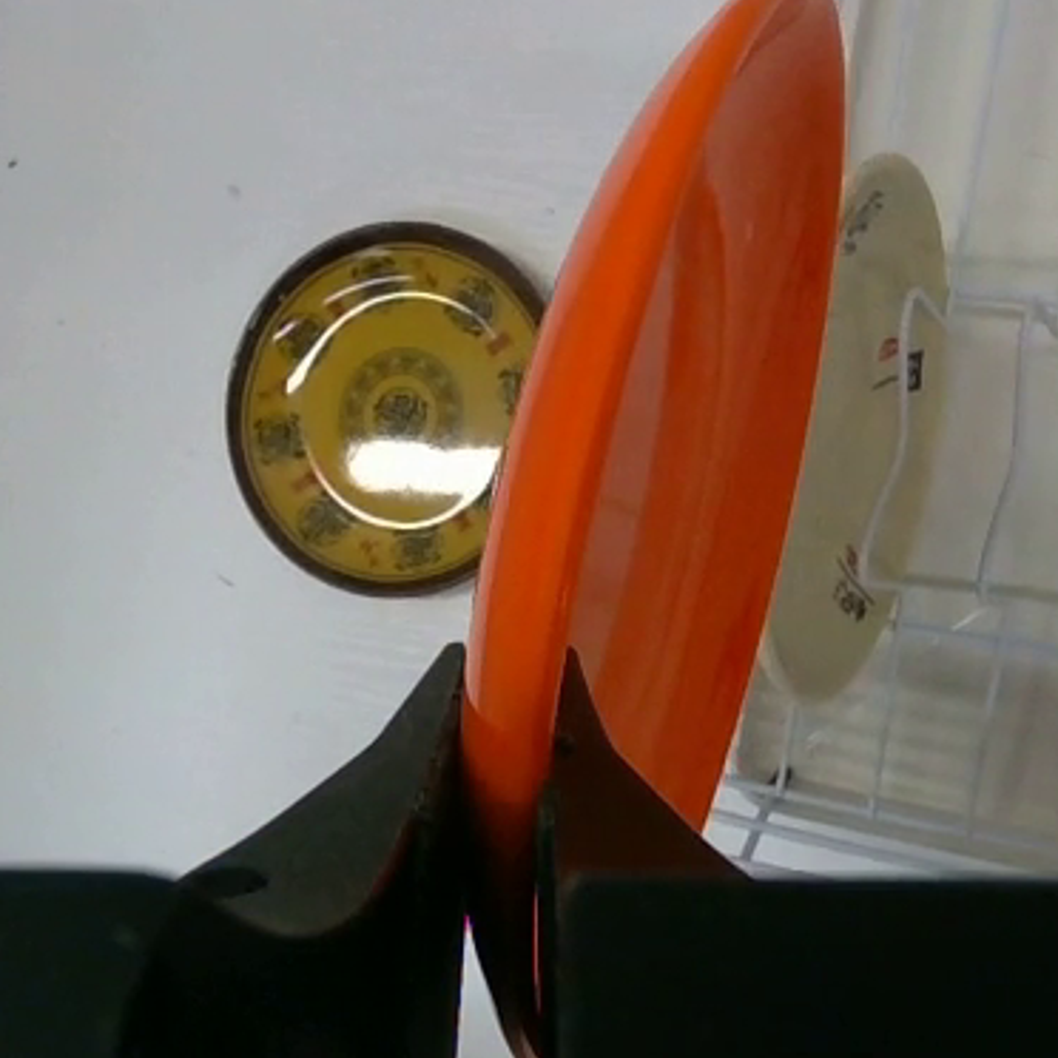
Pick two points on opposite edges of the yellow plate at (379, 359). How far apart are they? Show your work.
Physical span ≈ 14.9 cm
Opposite edges: (327, 579), (415, 223)
Span in pixels = sqrt((415 - 327)^2 + (579 - 223)^2) = 367 px
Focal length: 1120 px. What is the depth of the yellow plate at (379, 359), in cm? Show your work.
Distance from the camera = focal length * physical span / span in pixels = 1120 * 14.9 / 367 = 45.5 cm
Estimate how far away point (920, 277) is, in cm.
34.2
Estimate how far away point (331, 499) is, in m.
0.466
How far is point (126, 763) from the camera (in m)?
0.502
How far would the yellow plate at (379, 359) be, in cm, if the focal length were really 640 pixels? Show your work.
Distance from the camera = focal length * physical span / span in pixels = 640 * 14.9 / 367 = 26.0 cm
